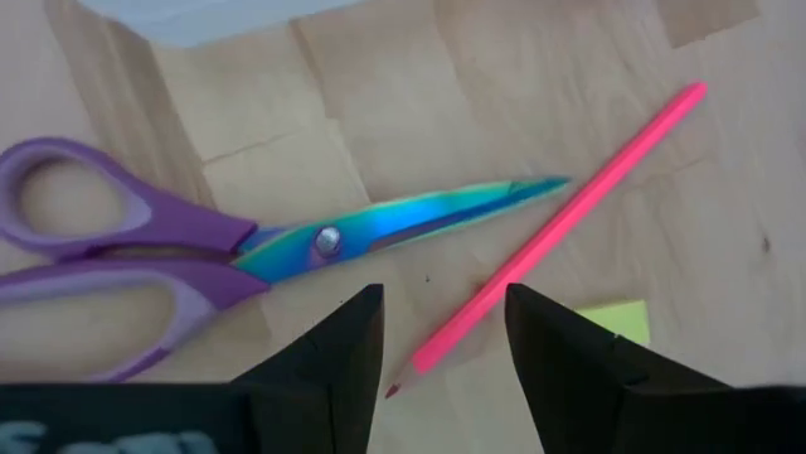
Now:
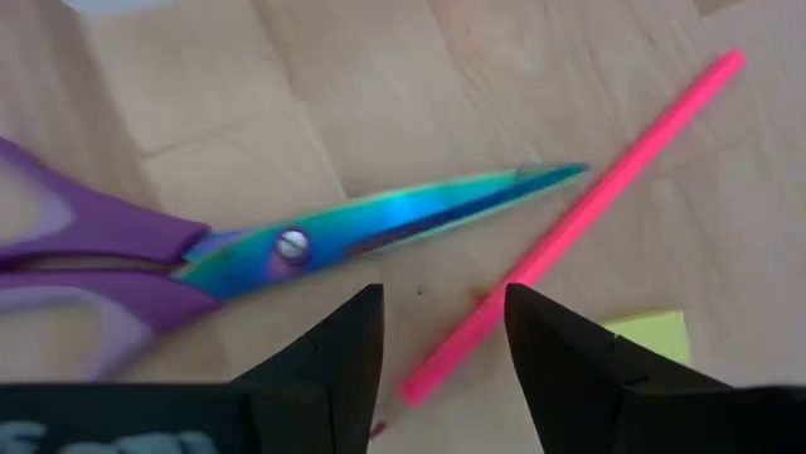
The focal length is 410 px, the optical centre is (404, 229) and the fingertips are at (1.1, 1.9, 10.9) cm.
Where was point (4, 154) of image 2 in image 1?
[97, 162]
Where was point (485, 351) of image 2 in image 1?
[482, 329]
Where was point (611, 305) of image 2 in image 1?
[586, 295]
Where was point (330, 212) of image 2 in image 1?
[356, 214]
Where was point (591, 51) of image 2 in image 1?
[578, 79]
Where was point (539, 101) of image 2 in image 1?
[532, 121]
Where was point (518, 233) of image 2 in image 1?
[511, 233]
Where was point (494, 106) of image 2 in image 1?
[494, 125]
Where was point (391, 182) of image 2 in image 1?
[407, 188]
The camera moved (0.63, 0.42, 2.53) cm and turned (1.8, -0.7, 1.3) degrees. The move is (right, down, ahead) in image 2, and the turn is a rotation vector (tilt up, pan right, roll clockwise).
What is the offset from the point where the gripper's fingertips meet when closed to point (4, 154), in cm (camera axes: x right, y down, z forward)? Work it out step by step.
Same point in image 1: (97, 162)
Lens distortion: small
Corrected for the turn = (97, 162) rotated by (-1.8, 0.7, -1.3) degrees = (105, 183)
Disparity in x = 105 - 4 = 101 px
Pixels from centre = 105 - 404 = -299 px
Depth = (focal length * move right - pixels from centre * move ahead) / disparity = (410 * 0.63 - (-299) * 2.53) / 101 = (258.3 - (-756.47)) / 101 = 1014.77 / 101 = 10.0 cm
Right of the camera = (x - centre x) * depth / focal length = (4 - 404) * 10.0 / 410 = -9.8 cm
Down from the camera = (y - centre y) * depth / focal length = (154 - 229) * 10.0 / 410 = -1.8 cm
From the fingertips = (right, down, depth) - fingertips = (-9.8, -1.8, 10.0) - (1.1, 1.9, 10.9) = (-10.9, -3.7, -0.9) cm
Between the fingers? no
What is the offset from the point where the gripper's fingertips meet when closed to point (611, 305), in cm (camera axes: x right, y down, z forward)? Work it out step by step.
Same point in image 1: (586, 295)
Lens distortion: small
Corrected for the turn = (586, 295) rotated by (-1.8, 0.7, -1.3) degrees = (595, 304)
Disparity in x = 595 - 611 = -16 px
Pixels from centre = 595 - 404 = 191 px
Depth = (focal length * move right - pixels from centre * move ahead) / disparity = (410 * 0.63 - 191 * 2.53) / (-16) = (258.3 - 483.23) / (-16) = -224.93 / (-16) = 14.1 cm
Right of the camera = (x - centre x) * depth / focal length = (611 - 404) * 14.1 / 410 = 7.1 cm
Down from the camera = (y - centre y) * depth / focal length = (305 - 229) * 14.1 / 410 = 2.6 cm
From the fingertips = (right, down, depth) - fingertips = (7.1, 2.6, 14.1) - (1.1, 1.9, 10.9) = (6.0, 0.7, 3.2) cm
Between the fingers? no
